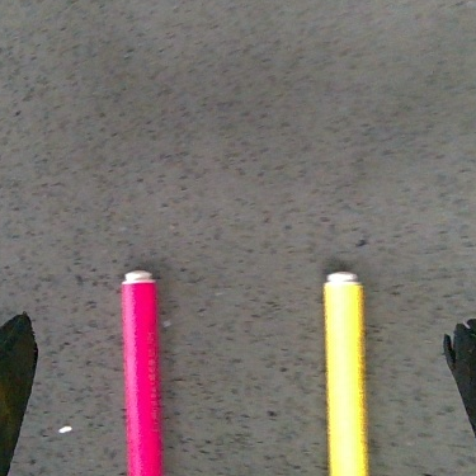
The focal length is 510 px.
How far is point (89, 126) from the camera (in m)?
0.277
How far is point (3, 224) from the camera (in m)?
0.274
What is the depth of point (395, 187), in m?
0.246
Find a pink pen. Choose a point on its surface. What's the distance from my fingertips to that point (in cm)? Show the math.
Where the fingertips would meet: at (233, 332), depth ≈ 10.0 cm
Pink pen: at (138, 292), depth ≈ 24.5 cm
Ahead = object depth − fingertip depth = 24.5 − 10.0 = 14.5 cm
Right of the fingertips ≈ -3.5 cm
Down from the fingertips ≈ 1.3 cm
Total distance = √(ahead² + right² + down²) = √(14.5² + (-3.5)² + 1.3²) = 15.0 cm
